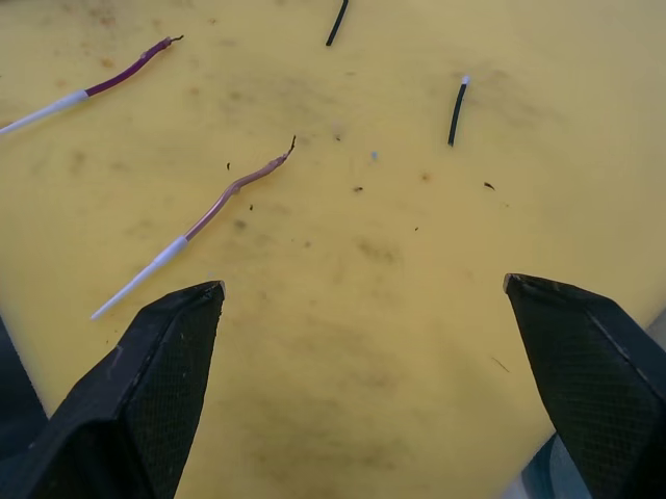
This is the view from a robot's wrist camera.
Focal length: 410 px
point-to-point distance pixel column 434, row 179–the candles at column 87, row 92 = 16.7 cm
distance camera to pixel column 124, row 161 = 17.4 cm
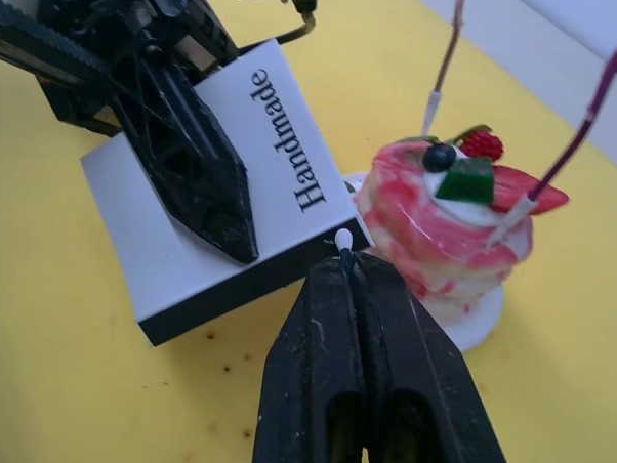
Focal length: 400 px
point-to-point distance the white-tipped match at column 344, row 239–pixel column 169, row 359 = 10.9 cm
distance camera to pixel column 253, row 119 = 12.9 cm
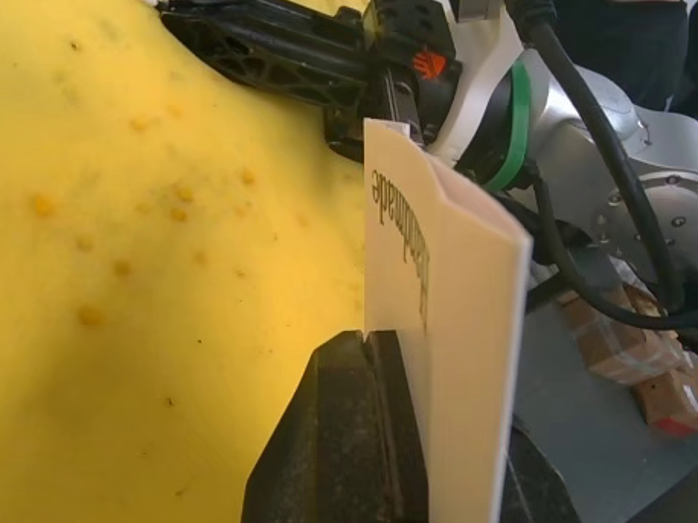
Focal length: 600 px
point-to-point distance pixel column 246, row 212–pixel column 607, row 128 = 11.2 cm
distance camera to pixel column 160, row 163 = 17.7 cm
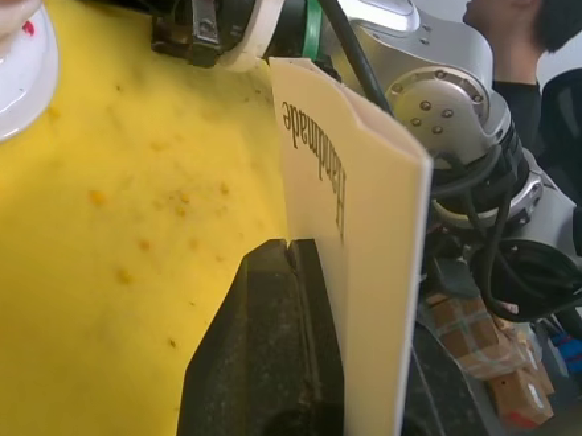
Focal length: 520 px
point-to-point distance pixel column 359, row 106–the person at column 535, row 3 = 101.4 cm
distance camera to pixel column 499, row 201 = 30.5 cm
